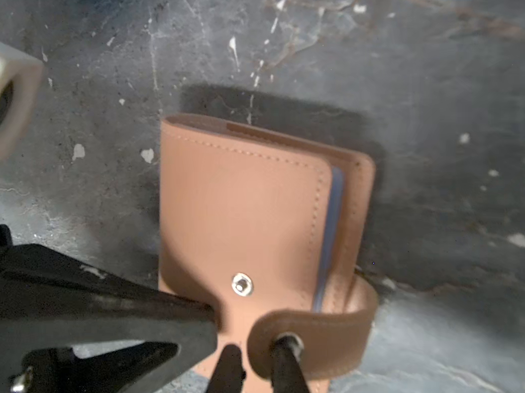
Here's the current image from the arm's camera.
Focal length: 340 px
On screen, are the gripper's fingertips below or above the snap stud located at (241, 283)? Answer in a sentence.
In the image, the gripper's fingertips are below the snap stud located at (241, 283).

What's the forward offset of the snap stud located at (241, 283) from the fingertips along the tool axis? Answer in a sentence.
The forward offset of the snap stud located at (241, 283) from the gripper's fingertips along the approach axis is 3.1 cm.

